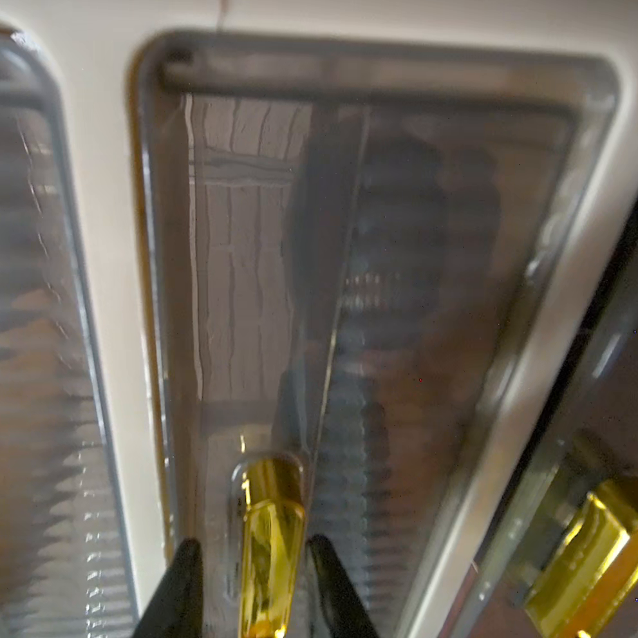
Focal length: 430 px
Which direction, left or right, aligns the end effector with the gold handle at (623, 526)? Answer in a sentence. For alignment with the gold handle at (623, 526), the direction of travel is right.
